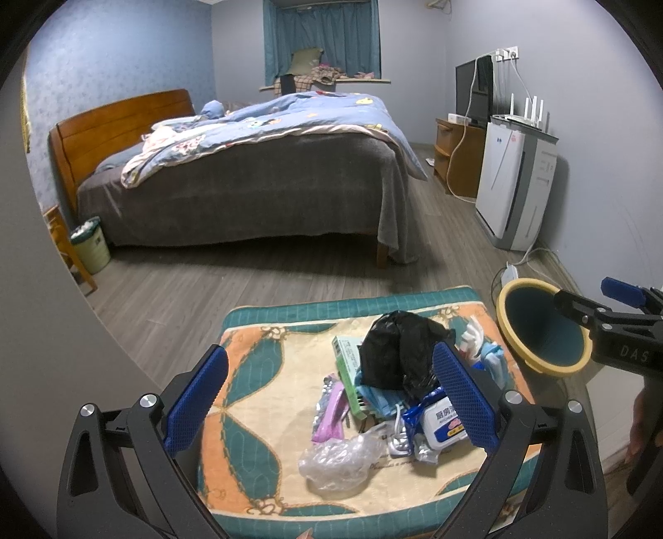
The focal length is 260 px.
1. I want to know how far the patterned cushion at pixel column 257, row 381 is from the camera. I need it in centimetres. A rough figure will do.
37 cm
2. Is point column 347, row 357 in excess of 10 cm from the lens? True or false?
true
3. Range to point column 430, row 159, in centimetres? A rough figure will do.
229 cm
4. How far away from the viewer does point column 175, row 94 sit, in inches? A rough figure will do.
75 in
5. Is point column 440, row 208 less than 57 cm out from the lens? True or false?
false
